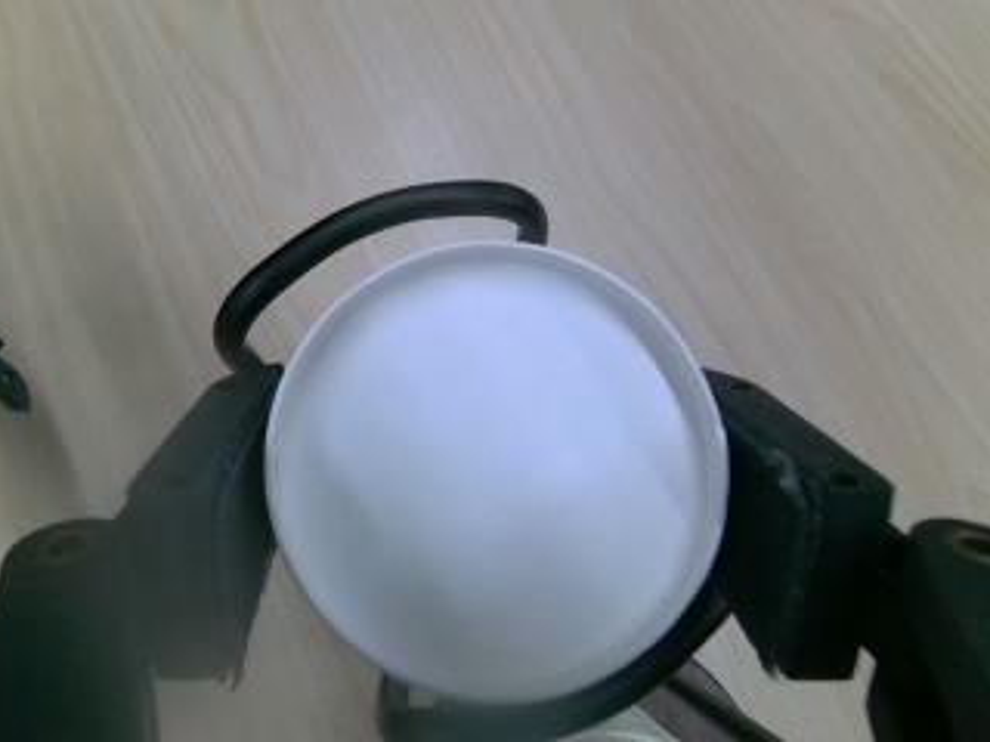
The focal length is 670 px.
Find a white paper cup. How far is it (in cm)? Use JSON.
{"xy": [496, 440], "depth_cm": 8.0}
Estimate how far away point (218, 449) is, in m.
0.076
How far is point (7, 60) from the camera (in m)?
0.283
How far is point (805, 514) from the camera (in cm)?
7.0
